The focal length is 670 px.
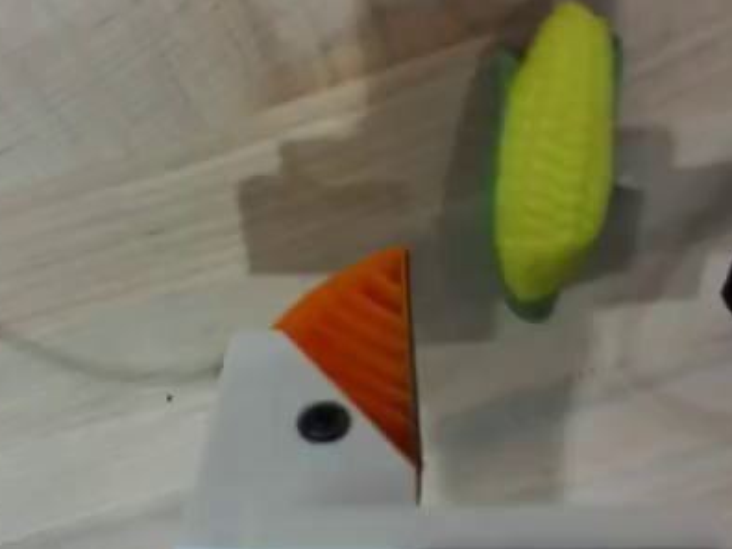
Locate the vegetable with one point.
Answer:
(553,146)

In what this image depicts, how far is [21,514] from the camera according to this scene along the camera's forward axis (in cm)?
21.8

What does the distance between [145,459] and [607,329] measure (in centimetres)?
14.5

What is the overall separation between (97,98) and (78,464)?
11.4 cm

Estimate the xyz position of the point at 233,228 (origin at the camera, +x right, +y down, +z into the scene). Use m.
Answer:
(-0.033, -0.012, 0.174)

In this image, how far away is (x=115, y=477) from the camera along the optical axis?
213 millimetres

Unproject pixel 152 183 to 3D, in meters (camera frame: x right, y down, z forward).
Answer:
(-0.052, -0.022, 0.168)

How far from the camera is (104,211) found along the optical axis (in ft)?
0.56

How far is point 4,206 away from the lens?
169 mm

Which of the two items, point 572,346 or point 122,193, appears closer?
point 122,193

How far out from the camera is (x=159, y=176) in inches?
6.58

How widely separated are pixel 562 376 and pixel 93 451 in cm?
14.4

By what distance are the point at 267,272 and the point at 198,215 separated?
0.90 inches

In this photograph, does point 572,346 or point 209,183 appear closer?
point 209,183

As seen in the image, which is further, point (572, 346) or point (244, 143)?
point (572, 346)

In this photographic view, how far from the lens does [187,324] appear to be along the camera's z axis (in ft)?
0.61

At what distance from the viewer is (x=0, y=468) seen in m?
0.21

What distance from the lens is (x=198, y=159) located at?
0.17 metres
